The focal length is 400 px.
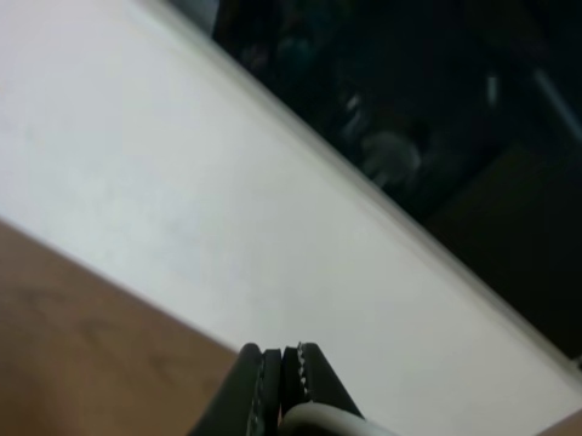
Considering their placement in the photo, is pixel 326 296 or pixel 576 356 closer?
pixel 326 296

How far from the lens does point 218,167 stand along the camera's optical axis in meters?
0.55

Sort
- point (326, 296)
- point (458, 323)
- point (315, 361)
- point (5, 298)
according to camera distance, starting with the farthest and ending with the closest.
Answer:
point (458, 323) → point (326, 296) → point (5, 298) → point (315, 361)

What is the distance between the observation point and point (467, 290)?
28.29 inches

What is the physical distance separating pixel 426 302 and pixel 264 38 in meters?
0.52

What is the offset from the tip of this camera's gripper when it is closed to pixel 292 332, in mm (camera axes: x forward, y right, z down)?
(612, 6, 171)

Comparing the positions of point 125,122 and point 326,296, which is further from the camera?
point 326,296

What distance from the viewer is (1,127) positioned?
49.4cm

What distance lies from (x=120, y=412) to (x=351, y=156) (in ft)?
1.61

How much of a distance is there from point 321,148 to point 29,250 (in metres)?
0.45

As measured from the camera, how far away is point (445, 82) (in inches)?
24.08

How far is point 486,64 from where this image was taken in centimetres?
60.6

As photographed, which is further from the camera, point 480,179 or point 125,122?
point 480,179

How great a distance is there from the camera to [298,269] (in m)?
0.65

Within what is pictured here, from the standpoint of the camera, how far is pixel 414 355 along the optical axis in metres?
0.77

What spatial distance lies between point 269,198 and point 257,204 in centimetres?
2.0

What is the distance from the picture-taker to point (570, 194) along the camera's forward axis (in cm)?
71.0

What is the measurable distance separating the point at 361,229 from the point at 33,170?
0.48 metres

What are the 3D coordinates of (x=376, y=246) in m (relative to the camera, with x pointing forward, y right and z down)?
(0.647, 0.139, 0.046)

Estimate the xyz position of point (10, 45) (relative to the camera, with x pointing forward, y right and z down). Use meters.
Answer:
(0.455, -0.334, -0.205)

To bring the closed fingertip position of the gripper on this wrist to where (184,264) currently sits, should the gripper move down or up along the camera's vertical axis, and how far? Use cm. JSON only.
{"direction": "down", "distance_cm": 3.9}

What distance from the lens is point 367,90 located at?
23.86 inches

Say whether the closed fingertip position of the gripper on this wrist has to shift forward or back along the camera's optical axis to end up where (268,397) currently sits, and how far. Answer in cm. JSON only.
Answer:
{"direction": "back", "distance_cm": 2.0}

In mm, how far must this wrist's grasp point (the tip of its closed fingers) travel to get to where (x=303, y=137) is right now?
486

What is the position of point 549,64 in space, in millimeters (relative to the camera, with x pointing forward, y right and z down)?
(613, 399, -237)

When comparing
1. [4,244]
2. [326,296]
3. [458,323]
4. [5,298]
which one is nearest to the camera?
[5,298]

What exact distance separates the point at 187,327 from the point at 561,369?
793 mm
